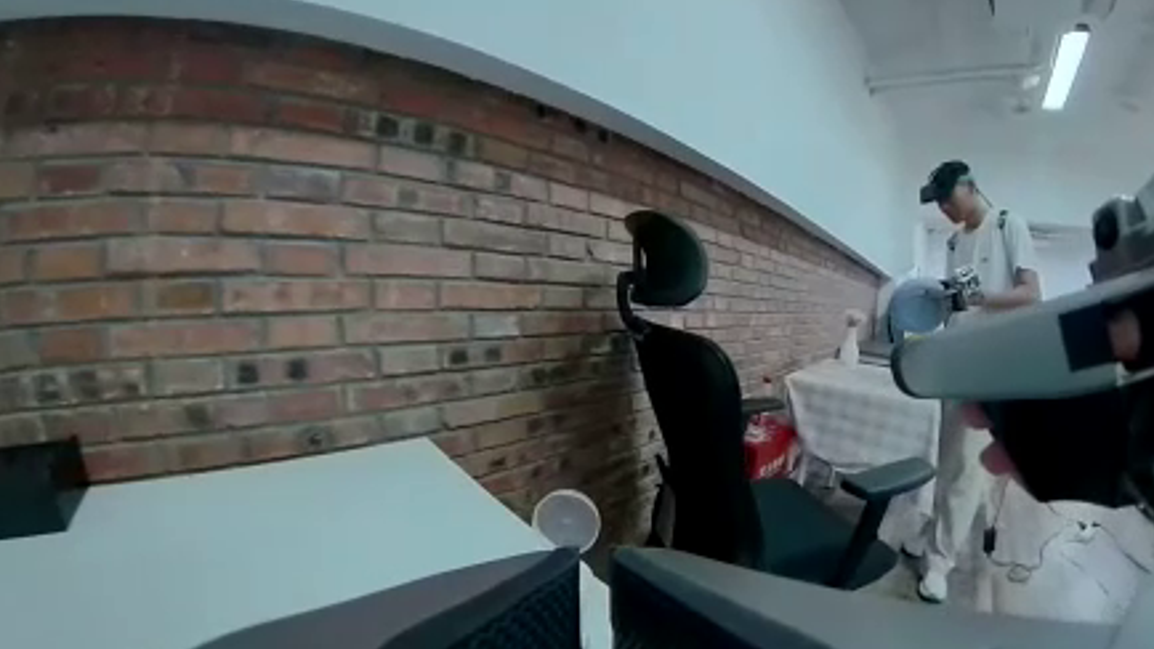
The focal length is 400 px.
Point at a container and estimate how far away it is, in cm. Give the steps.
Pixel: (567, 522)
Opposite edges: (540, 500), (597, 538)
Size in the image = √((597 − 540)² + (538 − 500)²) = 69 px
Real size ≈ 6.0 cm
Distance = focal length × real size / size in the image = 400 × 6.0 / 69 = 34.8 cm
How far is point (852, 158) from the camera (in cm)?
205.8
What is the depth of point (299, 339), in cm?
55.0
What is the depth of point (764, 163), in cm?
123.2
